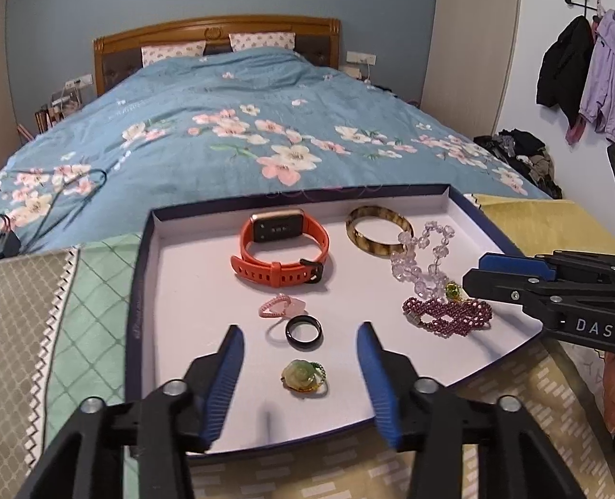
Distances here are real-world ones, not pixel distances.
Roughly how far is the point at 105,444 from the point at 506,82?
7.375ft

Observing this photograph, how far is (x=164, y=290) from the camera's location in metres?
0.190

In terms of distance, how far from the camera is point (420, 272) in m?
0.221

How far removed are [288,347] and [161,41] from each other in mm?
2192

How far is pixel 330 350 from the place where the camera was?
169mm

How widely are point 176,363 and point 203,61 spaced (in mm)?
1857

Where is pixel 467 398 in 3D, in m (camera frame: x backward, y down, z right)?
(-0.146, 0.091, 0.100)

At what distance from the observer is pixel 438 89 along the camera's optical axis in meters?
2.064

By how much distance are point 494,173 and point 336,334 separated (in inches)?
29.35

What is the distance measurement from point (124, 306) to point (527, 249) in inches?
15.40

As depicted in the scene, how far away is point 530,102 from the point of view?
1260 mm

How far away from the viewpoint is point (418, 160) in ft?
2.094

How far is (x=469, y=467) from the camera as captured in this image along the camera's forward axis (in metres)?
0.111

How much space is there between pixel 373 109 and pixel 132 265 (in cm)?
104.5

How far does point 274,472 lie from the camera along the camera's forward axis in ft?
0.369

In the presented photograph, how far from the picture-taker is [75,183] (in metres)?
0.521

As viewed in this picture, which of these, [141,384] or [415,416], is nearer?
[415,416]

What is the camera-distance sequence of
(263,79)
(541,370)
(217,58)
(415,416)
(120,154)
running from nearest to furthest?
1. (415,416)
2. (541,370)
3. (120,154)
4. (263,79)
5. (217,58)

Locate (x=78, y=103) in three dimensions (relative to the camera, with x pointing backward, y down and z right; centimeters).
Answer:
(-152.2, -112.9, -172.7)

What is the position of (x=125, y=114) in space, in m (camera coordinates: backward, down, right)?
(-0.738, -0.436, -0.577)

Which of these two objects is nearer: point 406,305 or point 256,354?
point 256,354

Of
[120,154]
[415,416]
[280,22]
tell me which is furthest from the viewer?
[280,22]

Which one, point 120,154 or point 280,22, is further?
point 280,22
